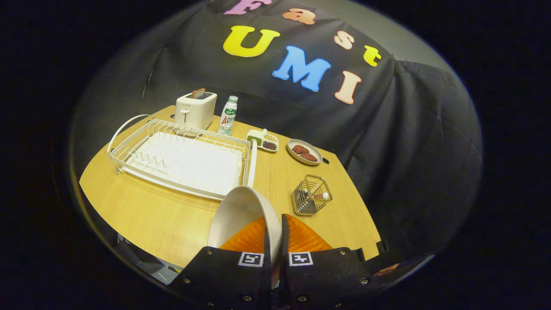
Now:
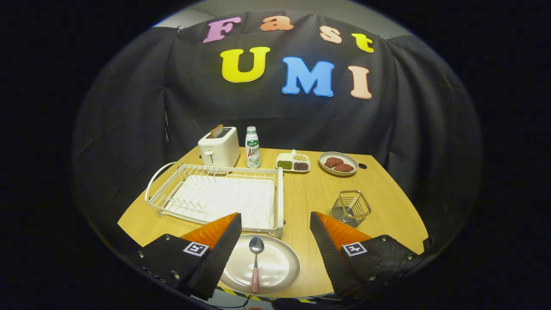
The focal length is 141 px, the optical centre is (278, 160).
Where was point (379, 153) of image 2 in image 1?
[342, 155]
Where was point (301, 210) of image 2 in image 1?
[265, 186]
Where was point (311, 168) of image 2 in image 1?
[278, 150]
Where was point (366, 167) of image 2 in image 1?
[328, 162]
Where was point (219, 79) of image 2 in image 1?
[218, 48]
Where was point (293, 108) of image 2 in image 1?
[276, 92]
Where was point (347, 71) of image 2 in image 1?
[340, 75]
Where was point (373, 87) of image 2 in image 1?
[358, 95]
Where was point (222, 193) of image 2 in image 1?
[187, 156]
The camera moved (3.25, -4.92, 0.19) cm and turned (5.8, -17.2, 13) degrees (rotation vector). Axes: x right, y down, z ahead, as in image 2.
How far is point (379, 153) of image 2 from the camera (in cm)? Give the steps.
In image 1: (342, 155)
Lens distortion: too large to triangulate
Estimated depth ≈ 87.5 cm
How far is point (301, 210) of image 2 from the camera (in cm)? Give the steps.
In image 1: (265, 186)
Lens distortion: too large to triangulate
Estimated depth ≈ 38.8 cm
